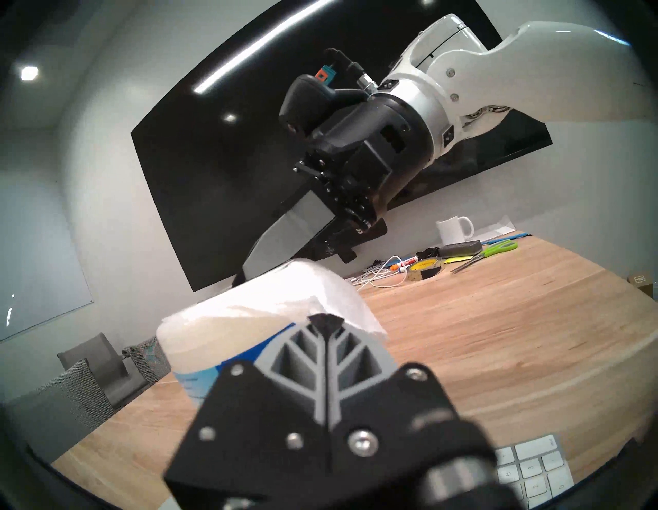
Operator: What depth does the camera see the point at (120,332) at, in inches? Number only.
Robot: 72.0
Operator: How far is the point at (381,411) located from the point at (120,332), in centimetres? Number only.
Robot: 255.5
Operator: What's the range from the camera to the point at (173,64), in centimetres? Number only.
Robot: 115.1
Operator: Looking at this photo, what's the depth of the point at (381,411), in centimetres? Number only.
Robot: 6.1
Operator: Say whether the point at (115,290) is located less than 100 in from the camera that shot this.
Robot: Yes.
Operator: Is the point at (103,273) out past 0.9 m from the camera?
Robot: Yes.
